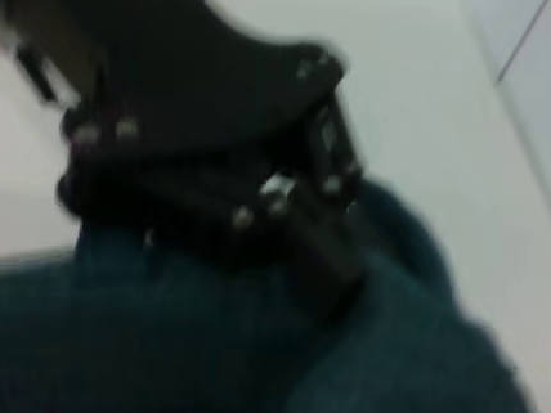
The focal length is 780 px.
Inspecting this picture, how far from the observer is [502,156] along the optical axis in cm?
62.6

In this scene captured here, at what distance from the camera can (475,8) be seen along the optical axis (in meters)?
0.694

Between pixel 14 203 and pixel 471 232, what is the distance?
0.313 meters

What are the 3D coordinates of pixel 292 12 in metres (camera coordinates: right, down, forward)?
(0.015, -0.167, 0.664)

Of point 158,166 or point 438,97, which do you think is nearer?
point 158,166

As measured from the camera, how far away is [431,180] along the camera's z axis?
0.588 metres

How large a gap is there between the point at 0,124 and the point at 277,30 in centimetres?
24.0

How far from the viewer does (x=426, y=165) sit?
59.6 cm

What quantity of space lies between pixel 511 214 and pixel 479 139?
7.7cm

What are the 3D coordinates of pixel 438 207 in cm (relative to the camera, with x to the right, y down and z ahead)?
(12.1, 0.1, 57.2)

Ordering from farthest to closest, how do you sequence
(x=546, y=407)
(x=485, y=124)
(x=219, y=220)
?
1. (x=485, y=124)
2. (x=546, y=407)
3. (x=219, y=220)

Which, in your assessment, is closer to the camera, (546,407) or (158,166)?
(158,166)

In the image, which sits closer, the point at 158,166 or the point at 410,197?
the point at 158,166

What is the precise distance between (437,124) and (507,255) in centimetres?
12.9

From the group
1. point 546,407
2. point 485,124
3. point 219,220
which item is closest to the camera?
point 219,220

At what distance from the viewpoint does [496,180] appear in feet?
1.992

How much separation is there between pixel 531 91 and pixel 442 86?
7.9 cm

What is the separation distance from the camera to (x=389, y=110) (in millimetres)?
624

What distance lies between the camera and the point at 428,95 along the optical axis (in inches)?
25.47

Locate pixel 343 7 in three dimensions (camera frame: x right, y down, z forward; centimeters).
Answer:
(6.0, -17.8, 68.7)

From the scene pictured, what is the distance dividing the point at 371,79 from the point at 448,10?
0.462 feet

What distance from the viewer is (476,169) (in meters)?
0.610

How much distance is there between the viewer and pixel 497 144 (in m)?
0.633
